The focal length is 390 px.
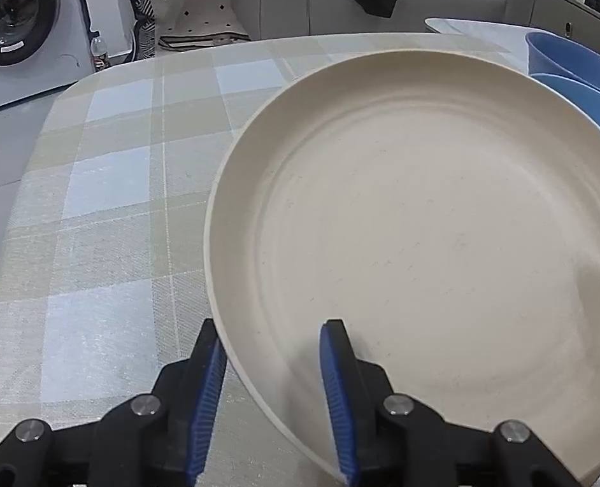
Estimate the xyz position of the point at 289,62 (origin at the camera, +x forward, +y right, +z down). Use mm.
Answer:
(582, -14, -291)

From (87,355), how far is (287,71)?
0.484 meters

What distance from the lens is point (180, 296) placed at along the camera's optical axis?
0.290 m

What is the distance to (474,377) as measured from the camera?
0.154 meters

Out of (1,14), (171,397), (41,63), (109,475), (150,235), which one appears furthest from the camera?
(41,63)

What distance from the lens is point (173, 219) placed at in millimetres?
346

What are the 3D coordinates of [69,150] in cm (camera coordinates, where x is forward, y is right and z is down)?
(42.0, -28.9, -11.8)

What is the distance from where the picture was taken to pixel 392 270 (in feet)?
0.586

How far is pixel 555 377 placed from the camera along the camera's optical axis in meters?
0.150

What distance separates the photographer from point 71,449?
2.53 inches

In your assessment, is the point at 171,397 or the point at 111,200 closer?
the point at 171,397

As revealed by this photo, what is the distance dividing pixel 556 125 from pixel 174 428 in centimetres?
25.5

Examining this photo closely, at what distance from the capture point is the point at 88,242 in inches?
12.66

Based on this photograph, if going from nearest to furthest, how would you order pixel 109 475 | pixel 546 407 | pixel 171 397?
pixel 109 475 < pixel 171 397 < pixel 546 407

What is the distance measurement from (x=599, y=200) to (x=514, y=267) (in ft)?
0.274

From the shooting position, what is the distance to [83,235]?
1.074 ft

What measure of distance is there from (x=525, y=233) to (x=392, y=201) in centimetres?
8.1

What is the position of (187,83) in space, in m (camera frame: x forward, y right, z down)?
(0.534, -0.166, -0.241)

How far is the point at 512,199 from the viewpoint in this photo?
0.672 ft

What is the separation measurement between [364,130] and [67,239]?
0.286 metres

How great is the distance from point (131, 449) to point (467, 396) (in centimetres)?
13.9

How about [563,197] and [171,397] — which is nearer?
[171,397]

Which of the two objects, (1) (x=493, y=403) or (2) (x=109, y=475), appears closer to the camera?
(2) (x=109, y=475)
